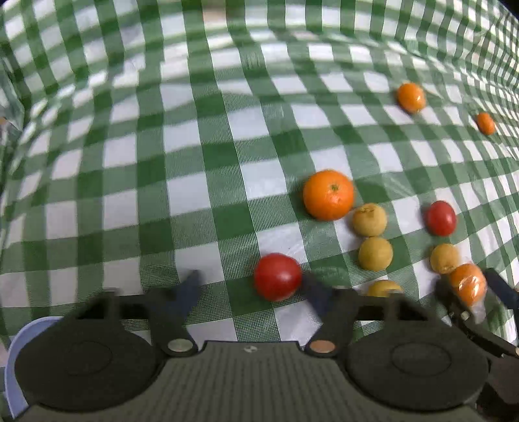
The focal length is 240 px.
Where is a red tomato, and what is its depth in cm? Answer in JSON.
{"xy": [278, 274], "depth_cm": 14.4}
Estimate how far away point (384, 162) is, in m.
0.20
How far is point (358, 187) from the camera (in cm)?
18.9
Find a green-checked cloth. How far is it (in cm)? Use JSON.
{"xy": [174, 135], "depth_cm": 20.3}
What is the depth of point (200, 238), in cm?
17.2
